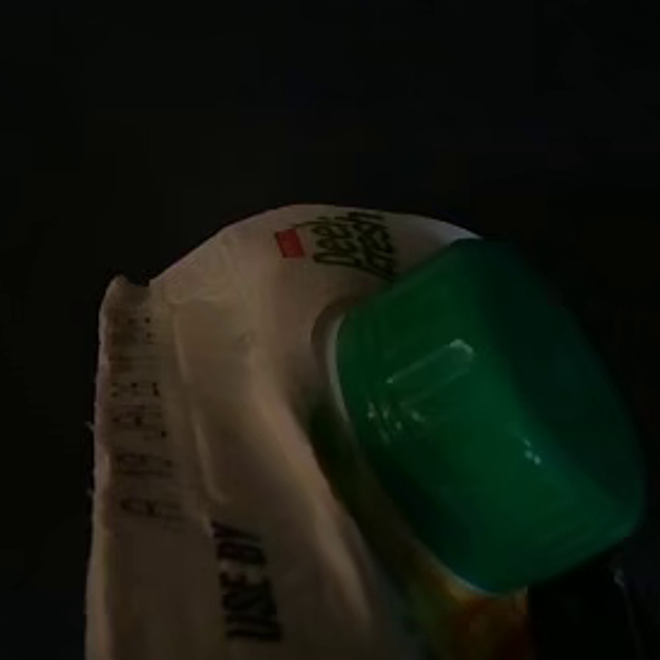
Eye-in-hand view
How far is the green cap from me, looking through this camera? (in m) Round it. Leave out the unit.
0.07

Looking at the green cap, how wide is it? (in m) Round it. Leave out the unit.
0.02

